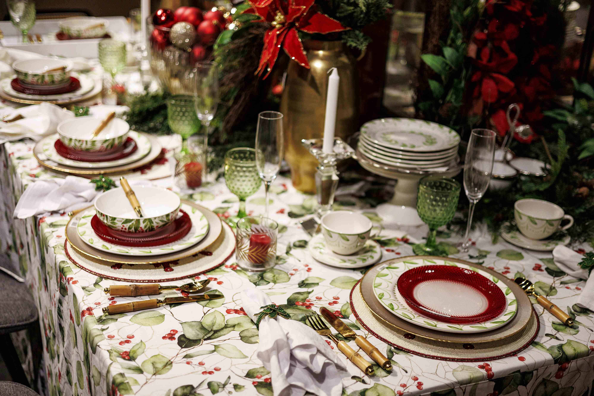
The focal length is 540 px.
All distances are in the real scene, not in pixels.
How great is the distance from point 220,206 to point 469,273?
25.7 inches

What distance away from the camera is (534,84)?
4.86 feet

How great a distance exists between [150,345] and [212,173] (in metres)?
0.75

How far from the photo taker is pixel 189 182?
149 centimetres

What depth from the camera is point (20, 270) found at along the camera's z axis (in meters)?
1.71

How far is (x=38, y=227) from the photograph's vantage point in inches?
50.6

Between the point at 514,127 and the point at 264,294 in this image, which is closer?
the point at 264,294

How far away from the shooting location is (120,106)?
1.95 meters

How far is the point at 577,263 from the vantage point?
3.89 ft

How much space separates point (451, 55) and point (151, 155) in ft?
2.91

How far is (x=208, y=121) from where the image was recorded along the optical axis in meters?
1.56

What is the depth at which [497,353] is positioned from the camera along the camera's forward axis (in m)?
0.92

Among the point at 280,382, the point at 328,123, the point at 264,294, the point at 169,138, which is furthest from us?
the point at 169,138

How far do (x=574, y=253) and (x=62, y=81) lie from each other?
1.75 meters

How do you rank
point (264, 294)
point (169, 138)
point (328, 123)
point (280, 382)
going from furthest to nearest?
point (169, 138)
point (328, 123)
point (264, 294)
point (280, 382)

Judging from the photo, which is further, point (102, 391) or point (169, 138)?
point (169, 138)

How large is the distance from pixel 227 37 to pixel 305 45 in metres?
0.28

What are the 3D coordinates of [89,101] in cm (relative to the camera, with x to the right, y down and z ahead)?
(-77, -36, 199)

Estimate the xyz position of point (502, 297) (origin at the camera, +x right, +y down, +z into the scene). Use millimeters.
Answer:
(389, 189, 1021)

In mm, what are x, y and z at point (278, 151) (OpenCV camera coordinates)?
(-44, -110, 1262)

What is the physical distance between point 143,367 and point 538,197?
3.43 ft

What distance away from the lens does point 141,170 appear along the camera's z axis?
5.09ft

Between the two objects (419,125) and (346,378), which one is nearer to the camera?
(346,378)
